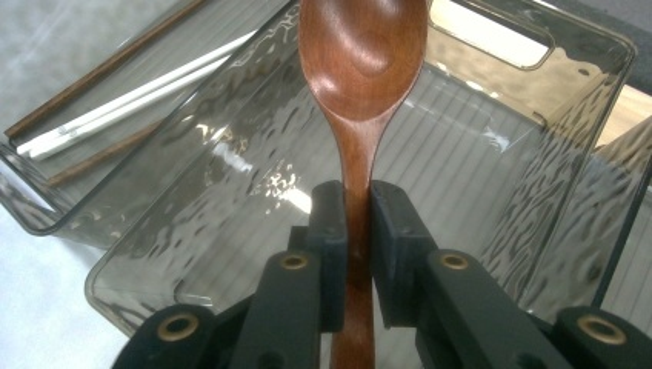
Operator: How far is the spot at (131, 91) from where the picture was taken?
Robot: 0.26 m
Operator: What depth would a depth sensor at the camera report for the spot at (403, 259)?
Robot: 0.07 m
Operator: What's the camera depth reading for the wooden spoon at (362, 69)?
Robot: 0.08 m
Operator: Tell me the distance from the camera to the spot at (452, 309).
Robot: 0.06 m
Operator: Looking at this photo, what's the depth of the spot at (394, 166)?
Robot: 0.24 m
